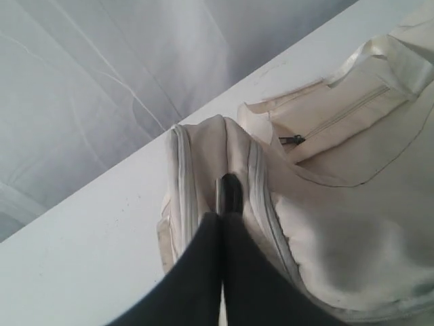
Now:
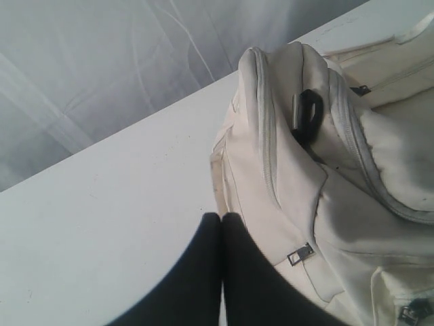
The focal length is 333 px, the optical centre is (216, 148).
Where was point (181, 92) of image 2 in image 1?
[131, 145]
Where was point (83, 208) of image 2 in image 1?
[33, 293]
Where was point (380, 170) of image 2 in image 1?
[298, 264]
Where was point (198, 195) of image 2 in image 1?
[151, 266]
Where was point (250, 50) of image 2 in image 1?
[173, 130]
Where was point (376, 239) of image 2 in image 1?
out of view
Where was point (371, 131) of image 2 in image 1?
[287, 221]
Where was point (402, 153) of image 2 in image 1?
[315, 247]
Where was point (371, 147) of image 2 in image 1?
[288, 238]
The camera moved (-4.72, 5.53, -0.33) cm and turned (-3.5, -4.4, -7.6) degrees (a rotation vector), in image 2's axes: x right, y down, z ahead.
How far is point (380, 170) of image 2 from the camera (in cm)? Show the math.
In image 1: (298, 264)
Lens distortion: small
With the camera's turn undone = (298, 264) rotated by (3.5, 4.4, 7.6) degrees = (309, 255)
Shift in y = 255 − 170 = 85 px
Pixels from centre = 255 − 148 = 107 px
Depth = (focal length × move down − pixels from centre × move ahead) / shift = (333 × 5.53 − 107 × (-0.33)) / 85 = (1841.49 − (-35.31)) / 85 = 1876.8 / 85 = 22.1 cm
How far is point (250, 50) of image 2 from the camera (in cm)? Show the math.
In image 1: (173, 130)
Lens distortion: small
With the camera's turn undone = (173, 130) rotated by (3.5, 4.4, 7.6) degrees = (203, 106)
Shift in y = 106 − 50 = 56 px
Pixels from centre = 106 − 148 = -42 px
Depth = (focal length × move down − pixels from centre × move ahead) / shift = (333 × 5.53 − (-42) × (-0.33)) / 56 = (1841.49 − 13.86) / 56 = 1827.63 / 56 = 32.6 cm
